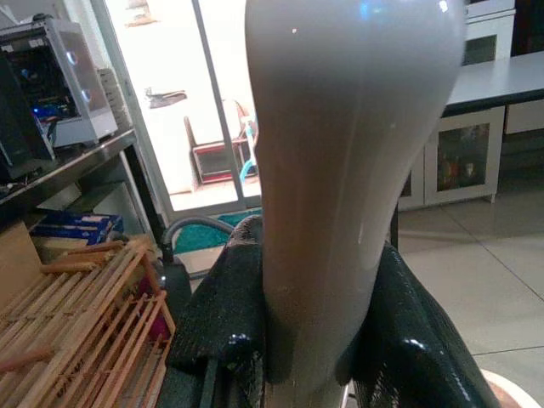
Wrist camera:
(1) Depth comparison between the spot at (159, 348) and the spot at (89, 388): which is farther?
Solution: spot at (159, 348)
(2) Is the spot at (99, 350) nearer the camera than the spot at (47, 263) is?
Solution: Yes.
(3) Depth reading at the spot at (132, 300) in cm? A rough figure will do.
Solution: 105
